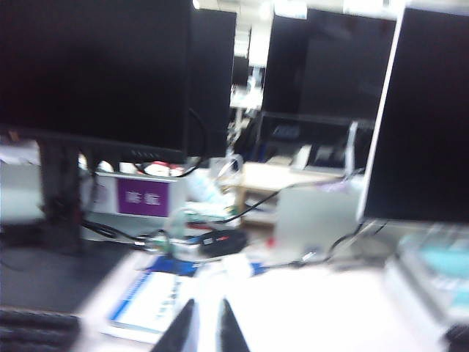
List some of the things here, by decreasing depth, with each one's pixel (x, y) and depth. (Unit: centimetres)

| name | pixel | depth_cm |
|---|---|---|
| black computer monitor | [331, 64] | 79.2 |
| black cable | [205, 136] | 74.8 |
| black cable | [371, 260] | 72.9 |
| black cable | [330, 252] | 72.4 |
| black cable | [105, 230] | 70.8 |
| black computer monitor | [212, 33] | 68.0 |
| blue plastic object | [167, 264] | 62.9 |
| white notebook | [150, 305] | 52.2 |
| black computer monitor | [417, 170] | 50.0 |
| black computer monitor | [105, 74] | 46.9 |
| black keyboard | [20, 330] | 43.3 |

